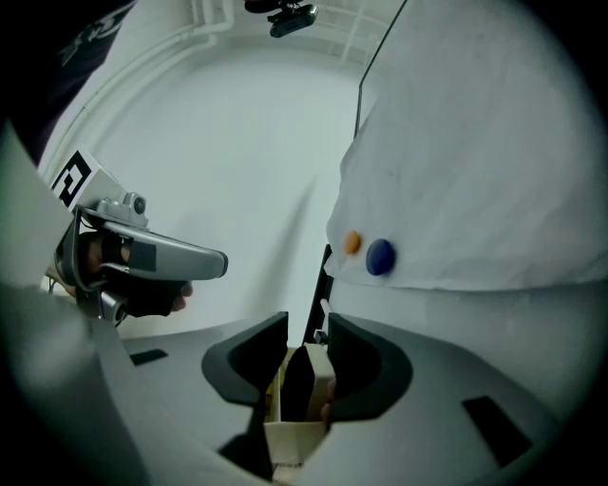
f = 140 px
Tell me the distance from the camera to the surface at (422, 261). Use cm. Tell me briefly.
I'd estimate 6.5 cm.

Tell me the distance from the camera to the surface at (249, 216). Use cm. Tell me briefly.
I'd estimate 53.8 cm.

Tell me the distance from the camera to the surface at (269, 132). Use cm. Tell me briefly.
I'd estimate 62.4 cm.

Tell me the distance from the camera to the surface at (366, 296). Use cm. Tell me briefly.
I'd estimate 11.3 cm.

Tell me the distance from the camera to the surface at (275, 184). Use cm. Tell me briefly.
I'd estimate 57.6 cm.

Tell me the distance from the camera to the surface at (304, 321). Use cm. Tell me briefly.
I'd estimate 49.0 cm.

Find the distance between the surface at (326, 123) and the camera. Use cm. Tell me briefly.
68.9 cm, roughly.

